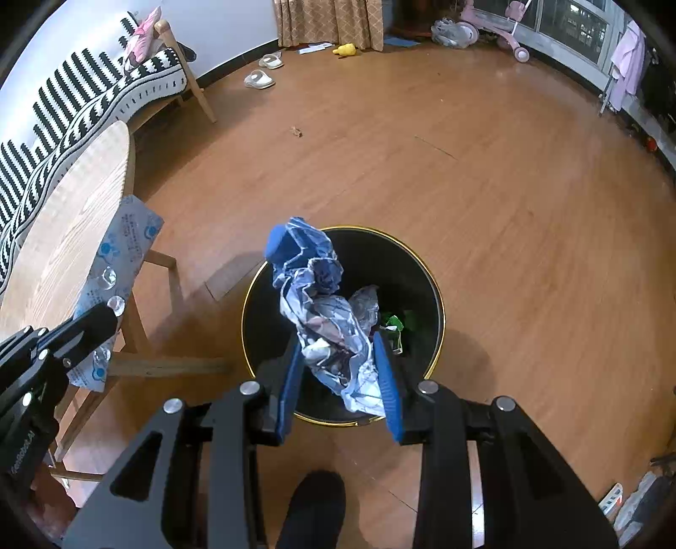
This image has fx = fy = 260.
Q: How much is the distance from the point at (454, 383) to the point at (404, 132), in metres? No need to be exact.
A: Approximately 0.78 metres.
Q: What's the spatial distance between the point at (510, 235) and the point at (205, 77), in metres? No need to be exact.
A: Approximately 2.05 metres.
Q: If I drew a straight line from the point at (241, 90) to the point at (215, 202), how long would it be, in metres? No need to be exact.
A: Approximately 0.92 metres.
Q: Work out how far the point at (538, 270) is from the camera's viewpoint. In metres, please. No need to be exact.
A: Approximately 0.53 metres.
Q: Depth estimate for the point at (205, 77), please. In metres, please. No need to be exact.
A: Approximately 1.26 metres.
Q: Which sits in front relative to the camera, the point at (215, 202) or the point at (510, 235)?
A: The point at (510, 235).
